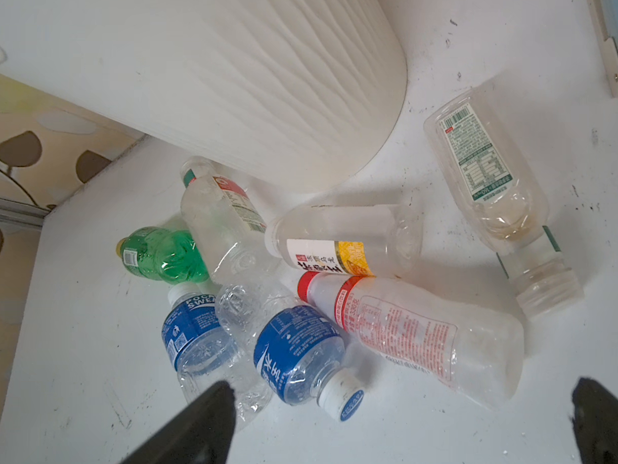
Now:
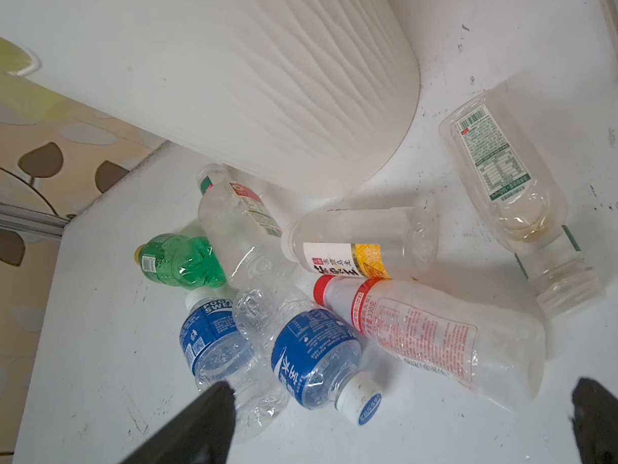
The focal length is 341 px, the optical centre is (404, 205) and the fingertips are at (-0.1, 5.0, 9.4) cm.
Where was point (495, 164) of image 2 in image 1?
[478, 163]
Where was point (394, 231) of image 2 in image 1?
[378, 229]
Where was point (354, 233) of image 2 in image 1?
[339, 229]
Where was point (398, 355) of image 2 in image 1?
[380, 352]
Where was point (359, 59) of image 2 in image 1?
[343, 54]
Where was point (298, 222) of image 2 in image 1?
[282, 218]
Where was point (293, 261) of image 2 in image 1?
[277, 257]
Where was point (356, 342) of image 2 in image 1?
[339, 338]
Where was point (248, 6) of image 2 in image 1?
out of view
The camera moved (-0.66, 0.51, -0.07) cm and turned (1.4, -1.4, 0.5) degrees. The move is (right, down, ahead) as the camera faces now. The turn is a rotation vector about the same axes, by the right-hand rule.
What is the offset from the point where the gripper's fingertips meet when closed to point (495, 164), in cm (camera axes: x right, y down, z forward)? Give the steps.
In image 1: (478, 163)
Lens distortion: small
Corrected for the turn = (478, 163) rotated by (-1.4, 1.4, -0.5) degrees = (486, 171)
Shift in x = 486 - 495 = -9 px, too small to triangulate
Depth by eye ≈ 24.1 cm
Right of the camera ≈ 6.4 cm
Down from the camera ≈ -2.7 cm
From the fingertips = (right, down, depth) - fingertips = (6.4, -2.7, 24.1) - (-0.1, 5.0, 9.4) = (6.5, -7.7, 14.7) cm
Is that point where the fingertips would close? no
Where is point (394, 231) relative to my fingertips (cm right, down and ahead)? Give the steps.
In image 1: (378, 229)
Lens distortion: small
Corrected for the turn = (378, 229) rotated by (-1.4, 1.4, -0.5) degrees = (387, 238)
Shift in x = 387 - 394 = -7 px, too small to triangulate
Depth by eye ≈ 26.9 cm
Right of the camera ≈ -0.8 cm
Down from the camera ≈ 1.9 cm
From the fingertips = (right, down, depth) - fingertips = (-0.8, 1.9, 26.9) - (-0.1, 5.0, 9.4) = (-0.7, -3.1, 17.5) cm
Is that point where the fingertips would close? no
